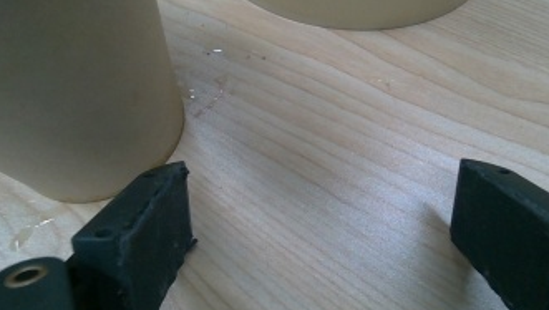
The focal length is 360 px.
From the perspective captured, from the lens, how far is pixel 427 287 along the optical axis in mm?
94

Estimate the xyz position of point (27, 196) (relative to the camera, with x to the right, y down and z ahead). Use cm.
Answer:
(-7.4, 1.3, 11.2)

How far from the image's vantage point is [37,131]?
7.7 cm

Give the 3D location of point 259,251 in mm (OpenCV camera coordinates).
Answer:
(-4, 27, 101)

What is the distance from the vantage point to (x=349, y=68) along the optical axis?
133mm

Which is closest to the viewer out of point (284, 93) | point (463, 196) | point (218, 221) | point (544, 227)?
point (544, 227)

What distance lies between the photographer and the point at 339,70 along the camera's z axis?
13.3 centimetres

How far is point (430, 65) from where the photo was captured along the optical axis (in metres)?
0.132

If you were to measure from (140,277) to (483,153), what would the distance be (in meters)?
0.106

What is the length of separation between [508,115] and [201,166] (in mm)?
105

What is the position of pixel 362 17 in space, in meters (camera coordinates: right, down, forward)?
(0.034, -0.054, 0.138)

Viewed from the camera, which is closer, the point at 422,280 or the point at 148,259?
the point at 148,259

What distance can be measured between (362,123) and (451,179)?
3.3 cm

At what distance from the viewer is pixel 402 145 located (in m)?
0.116

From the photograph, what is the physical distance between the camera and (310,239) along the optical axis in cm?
10.2

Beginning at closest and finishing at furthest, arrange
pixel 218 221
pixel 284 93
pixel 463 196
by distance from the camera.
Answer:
pixel 463 196 → pixel 218 221 → pixel 284 93

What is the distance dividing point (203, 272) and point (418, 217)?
6.3 centimetres

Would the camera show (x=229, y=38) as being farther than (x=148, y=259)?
Yes

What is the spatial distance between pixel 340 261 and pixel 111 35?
0.077 meters

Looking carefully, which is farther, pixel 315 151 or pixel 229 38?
pixel 229 38

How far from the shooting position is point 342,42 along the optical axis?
140 millimetres

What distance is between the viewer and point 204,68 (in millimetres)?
135

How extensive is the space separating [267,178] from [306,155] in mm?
15
